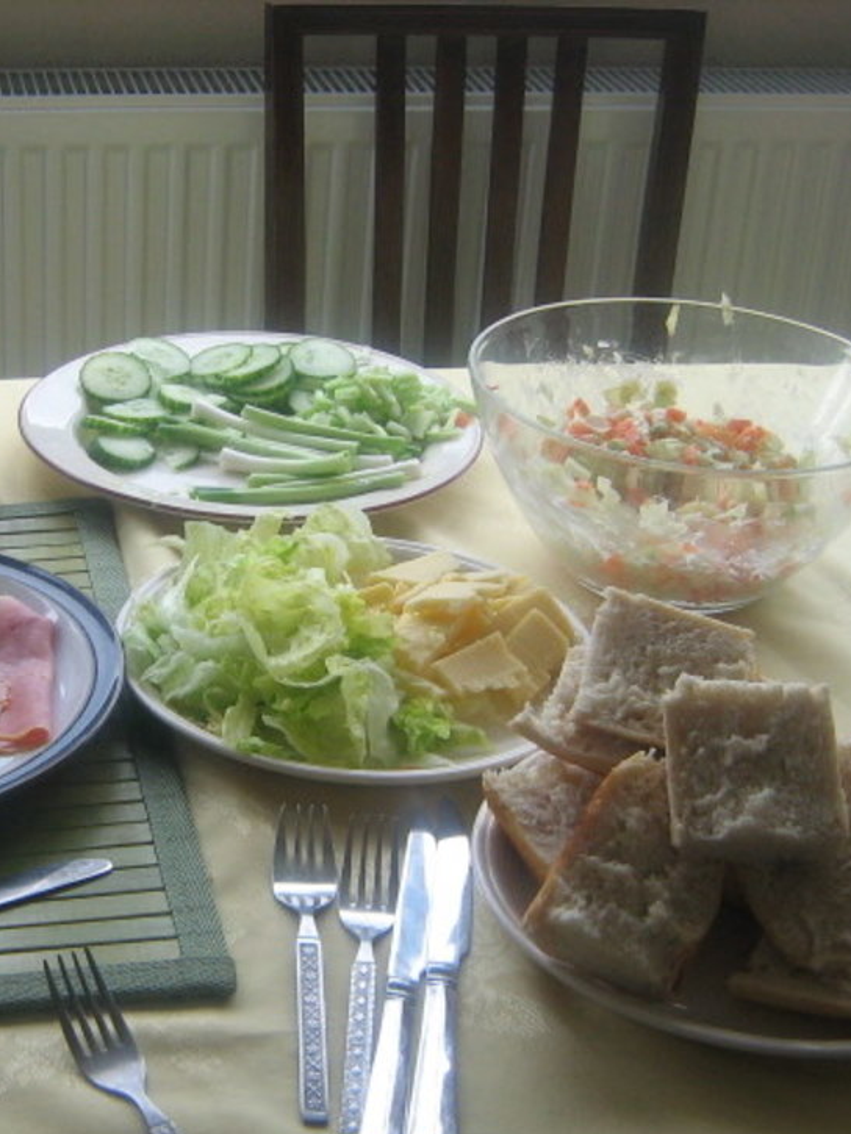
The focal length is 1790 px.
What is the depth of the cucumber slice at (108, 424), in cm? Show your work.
Edge pixels: (78, 426), (145, 429)
Actual size ≈ 6.1 cm
Size in pixels = √((145 - 78)² + (429 - 426)²) = 67 px
Depth = focal length · actual size / size in pixels = 1790 · 6.1 / 67 = 163.0 cm
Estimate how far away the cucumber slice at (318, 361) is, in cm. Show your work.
Edge pixels: (289, 356), (356, 362)
Actual size ≈ 6.8 cm
Size in pixels = √((356 - 289)² + (362 - 356)²) = 67 px
Depth = focal length · actual size / size in pixels = 1790 · 6.8 / 67 = 181.7 cm
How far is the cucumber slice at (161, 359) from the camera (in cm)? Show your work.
Edge pixels: (141, 338), (182, 377)
Actual size ≈ 5.6 cm
Size in pixels = √((182 - 141)² + (377 - 338)²) = 57 px
Depth = focal length · actual size / size in pixels = 1790 · 5.6 / 57 = 175.9 cm
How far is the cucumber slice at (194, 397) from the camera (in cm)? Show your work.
Edge pixels: (155, 398), (226, 398)
Actual size ≈ 6.7 cm
Size in pixels = 226 - 155 = 71 px
Depth = focal length · actual size / size in pixels = 1790 · 6.7 / 71 = 168.9 cm
